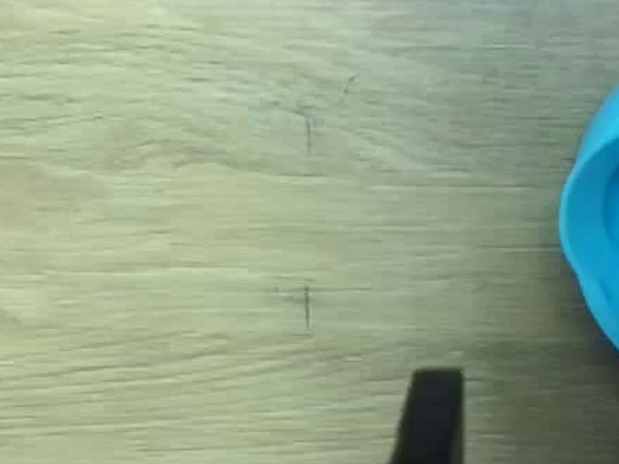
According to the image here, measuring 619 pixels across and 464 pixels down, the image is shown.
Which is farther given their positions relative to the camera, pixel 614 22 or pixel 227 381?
pixel 227 381

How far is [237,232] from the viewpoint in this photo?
36.7 cm

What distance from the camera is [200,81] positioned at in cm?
35.7

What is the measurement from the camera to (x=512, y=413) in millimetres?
365

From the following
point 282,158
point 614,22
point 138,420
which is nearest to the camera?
point 614,22

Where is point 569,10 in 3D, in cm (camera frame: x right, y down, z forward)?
(8.3, -7.1, 32.4)

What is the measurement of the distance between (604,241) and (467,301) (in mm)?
96

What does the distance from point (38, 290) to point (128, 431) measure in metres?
0.060

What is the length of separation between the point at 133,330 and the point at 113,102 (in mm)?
81

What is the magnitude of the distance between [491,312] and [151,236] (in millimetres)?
121

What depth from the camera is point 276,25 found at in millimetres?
347

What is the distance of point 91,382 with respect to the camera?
39.4 cm

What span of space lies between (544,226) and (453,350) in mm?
56

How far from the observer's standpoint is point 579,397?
0.358 m

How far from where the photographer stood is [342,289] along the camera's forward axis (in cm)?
36.5

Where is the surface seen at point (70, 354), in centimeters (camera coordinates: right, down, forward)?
(-8.4, 4.5, 39.3)

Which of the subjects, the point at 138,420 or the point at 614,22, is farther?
the point at 138,420

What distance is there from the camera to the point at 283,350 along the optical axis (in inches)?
14.78

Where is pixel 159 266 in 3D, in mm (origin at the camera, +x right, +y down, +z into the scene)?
(-50, 13, 377)

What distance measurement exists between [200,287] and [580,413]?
14.3 centimetres

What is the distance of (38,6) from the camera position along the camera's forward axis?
36.3cm

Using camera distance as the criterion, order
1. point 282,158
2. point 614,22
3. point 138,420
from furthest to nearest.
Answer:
point 138,420
point 282,158
point 614,22

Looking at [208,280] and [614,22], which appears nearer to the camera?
[614,22]
